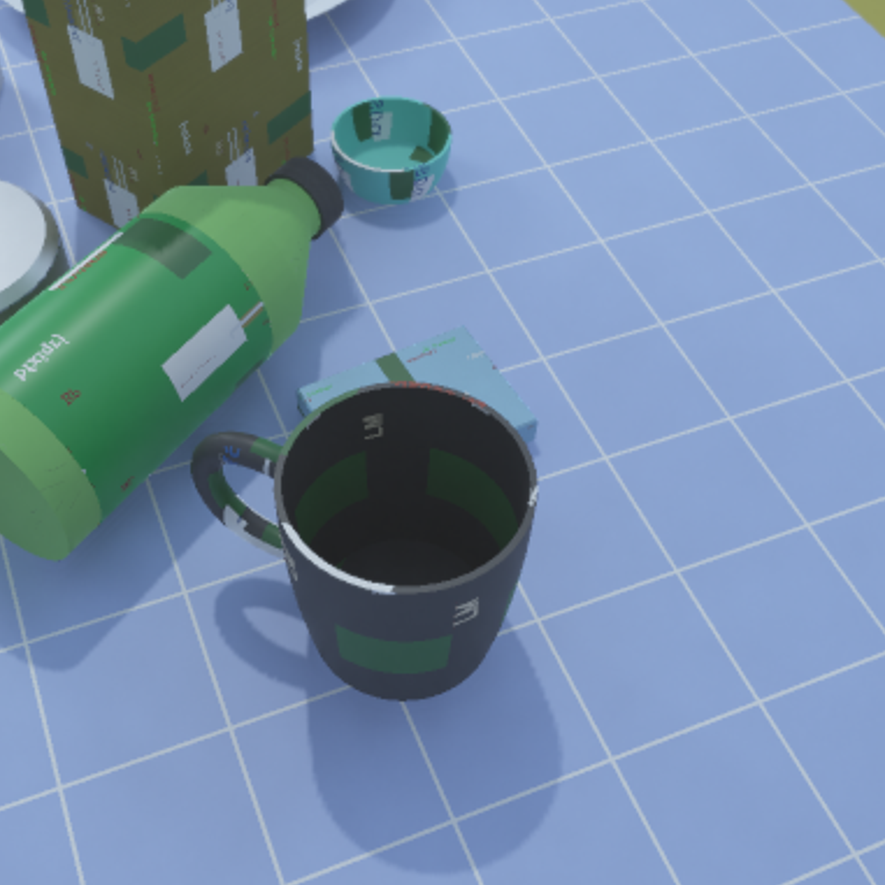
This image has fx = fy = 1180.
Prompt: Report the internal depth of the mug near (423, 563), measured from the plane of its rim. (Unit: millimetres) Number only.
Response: 72

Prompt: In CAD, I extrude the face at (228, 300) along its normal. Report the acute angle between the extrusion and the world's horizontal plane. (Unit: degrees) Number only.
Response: 38

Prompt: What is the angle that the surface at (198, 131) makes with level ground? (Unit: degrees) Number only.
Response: 90

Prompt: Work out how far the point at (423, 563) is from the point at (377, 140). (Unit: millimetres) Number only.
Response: 230

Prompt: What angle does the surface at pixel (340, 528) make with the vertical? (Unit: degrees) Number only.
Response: 8

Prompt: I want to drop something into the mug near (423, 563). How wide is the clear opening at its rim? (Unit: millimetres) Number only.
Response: 70

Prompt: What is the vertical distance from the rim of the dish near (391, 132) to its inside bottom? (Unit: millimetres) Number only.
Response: 19

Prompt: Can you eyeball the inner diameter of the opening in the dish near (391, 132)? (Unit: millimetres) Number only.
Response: 50

